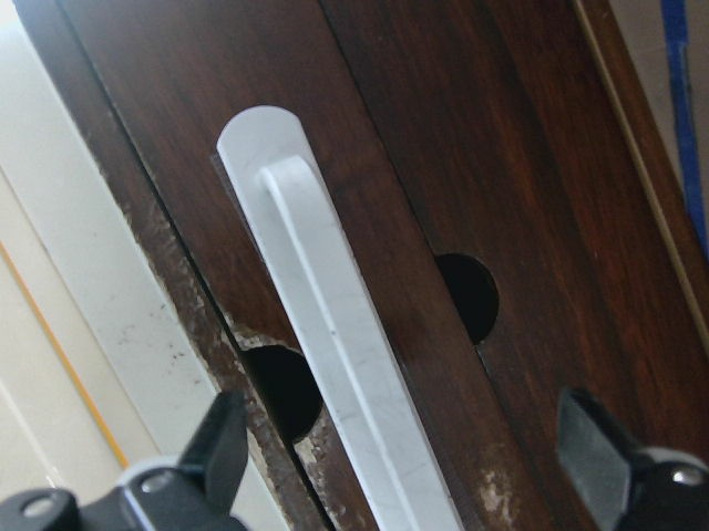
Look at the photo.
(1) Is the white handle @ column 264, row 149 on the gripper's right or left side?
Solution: left
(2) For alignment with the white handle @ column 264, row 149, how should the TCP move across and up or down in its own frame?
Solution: left 1.8 in, up 2.8 in
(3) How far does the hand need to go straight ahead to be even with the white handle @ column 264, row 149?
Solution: 1.2 in
